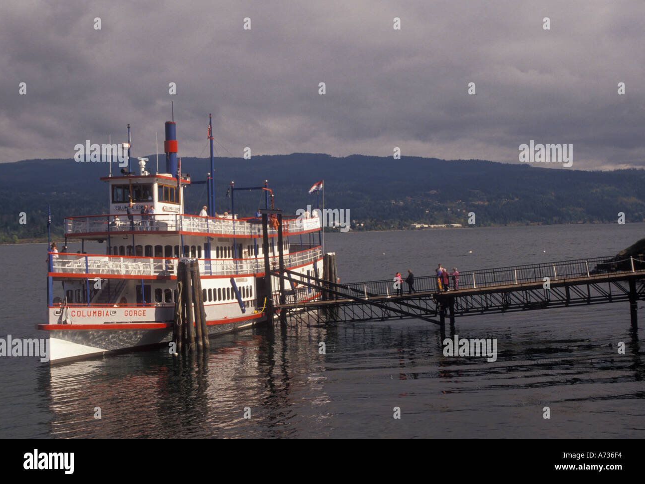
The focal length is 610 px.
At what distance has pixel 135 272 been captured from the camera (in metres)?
33.3

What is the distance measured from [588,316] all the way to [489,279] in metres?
26.2

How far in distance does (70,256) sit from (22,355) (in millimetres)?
8732

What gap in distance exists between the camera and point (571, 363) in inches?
1157

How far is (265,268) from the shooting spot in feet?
137

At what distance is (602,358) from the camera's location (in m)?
30.4

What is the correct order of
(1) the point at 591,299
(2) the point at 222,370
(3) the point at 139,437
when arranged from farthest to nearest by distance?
(1) the point at 591,299 → (2) the point at 222,370 → (3) the point at 139,437

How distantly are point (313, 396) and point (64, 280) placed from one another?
53.0 feet

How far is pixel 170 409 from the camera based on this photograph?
23.5 meters

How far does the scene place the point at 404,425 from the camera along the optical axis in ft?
69.8

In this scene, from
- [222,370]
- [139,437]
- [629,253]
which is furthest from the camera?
[629,253]

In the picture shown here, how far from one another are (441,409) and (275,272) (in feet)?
71.3

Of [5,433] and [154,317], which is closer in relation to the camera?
[5,433]

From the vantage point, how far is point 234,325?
40471 mm

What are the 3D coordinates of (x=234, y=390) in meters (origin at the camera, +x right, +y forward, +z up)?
(-3.77, 26.14, -6.36)

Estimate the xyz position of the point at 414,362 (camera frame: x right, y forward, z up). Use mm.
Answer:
(4677, 31014, -6082)

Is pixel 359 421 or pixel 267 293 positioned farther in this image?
pixel 267 293

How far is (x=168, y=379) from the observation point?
28127 mm

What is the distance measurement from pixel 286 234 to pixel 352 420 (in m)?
27.1

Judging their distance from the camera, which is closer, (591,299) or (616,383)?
(616,383)

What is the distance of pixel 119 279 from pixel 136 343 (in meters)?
3.62

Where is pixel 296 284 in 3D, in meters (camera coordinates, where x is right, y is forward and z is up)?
(-1.96, 45.25, -3.16)

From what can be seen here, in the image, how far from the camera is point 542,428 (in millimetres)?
20591
